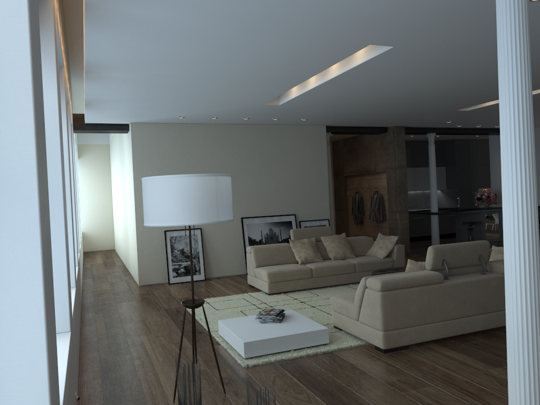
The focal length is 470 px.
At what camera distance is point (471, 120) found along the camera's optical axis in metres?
10.4

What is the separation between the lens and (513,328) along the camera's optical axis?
98.4 inches

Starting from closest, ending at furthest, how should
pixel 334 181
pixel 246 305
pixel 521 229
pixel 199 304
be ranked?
pixel 521 229
pixel 199 304
pixel 246 305
pixel 334 181

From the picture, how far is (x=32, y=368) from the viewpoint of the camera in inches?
58.5

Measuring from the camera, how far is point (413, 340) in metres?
4.51

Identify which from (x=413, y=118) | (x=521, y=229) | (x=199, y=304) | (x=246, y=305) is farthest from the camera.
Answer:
(x=413, y=118)

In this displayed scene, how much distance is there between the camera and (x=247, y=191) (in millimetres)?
9346

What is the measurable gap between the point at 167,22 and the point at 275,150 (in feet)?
19.1

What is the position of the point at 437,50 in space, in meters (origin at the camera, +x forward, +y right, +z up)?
(4.95, 1.77, 1.61)

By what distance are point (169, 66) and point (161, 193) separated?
7.24 ft

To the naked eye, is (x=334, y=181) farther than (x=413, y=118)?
Yes

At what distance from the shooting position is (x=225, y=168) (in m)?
9.19

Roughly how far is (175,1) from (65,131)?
219 cm

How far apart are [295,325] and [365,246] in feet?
12.7

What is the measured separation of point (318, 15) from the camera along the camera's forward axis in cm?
381

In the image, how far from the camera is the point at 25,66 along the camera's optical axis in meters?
1.48

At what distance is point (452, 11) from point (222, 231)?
6.20m

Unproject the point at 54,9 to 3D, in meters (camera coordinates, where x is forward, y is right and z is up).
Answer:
(3.22, -1.49, 1.33)

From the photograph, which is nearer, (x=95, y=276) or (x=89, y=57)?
(x=89, y=57)

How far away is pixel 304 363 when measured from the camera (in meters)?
4.27

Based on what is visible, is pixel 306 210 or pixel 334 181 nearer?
pixel 306 210

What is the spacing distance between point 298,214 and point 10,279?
8.41 meters

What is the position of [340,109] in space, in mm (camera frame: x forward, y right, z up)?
(8194, 1233, 1631)
